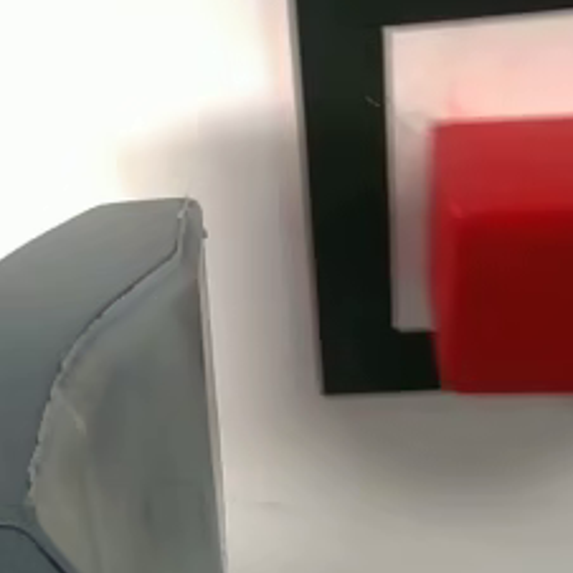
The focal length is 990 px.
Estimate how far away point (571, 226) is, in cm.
16.8
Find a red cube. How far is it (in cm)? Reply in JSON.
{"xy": [561, 216], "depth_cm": 16.8}
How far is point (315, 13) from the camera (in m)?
0.192
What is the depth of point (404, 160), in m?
0.206
